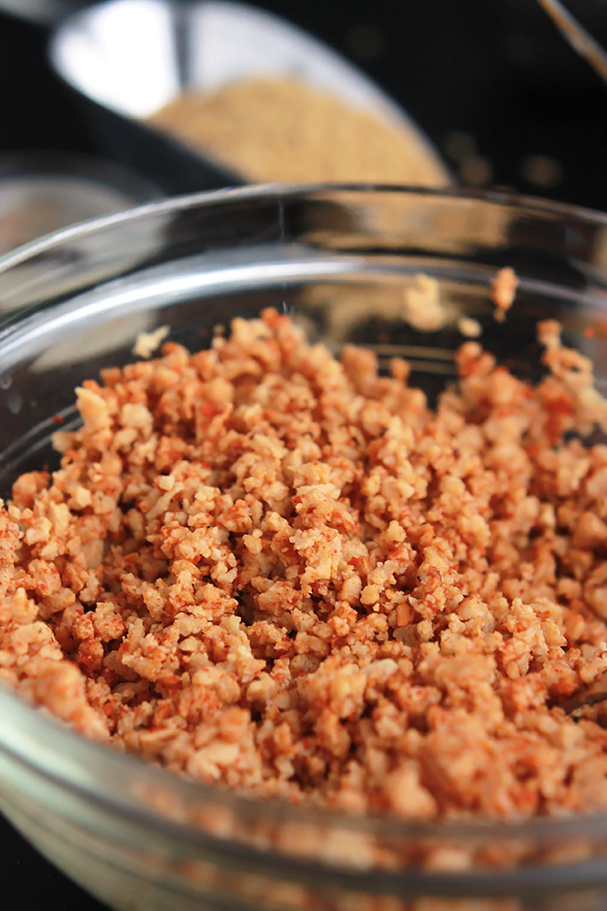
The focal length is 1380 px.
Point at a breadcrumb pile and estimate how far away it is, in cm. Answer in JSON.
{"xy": [297, 136], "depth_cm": 35.9}
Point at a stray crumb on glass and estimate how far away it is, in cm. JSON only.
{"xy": [424, 305], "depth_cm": 26.0}
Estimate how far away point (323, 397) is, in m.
0.242
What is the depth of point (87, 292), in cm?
25.2
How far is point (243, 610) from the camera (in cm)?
22.2
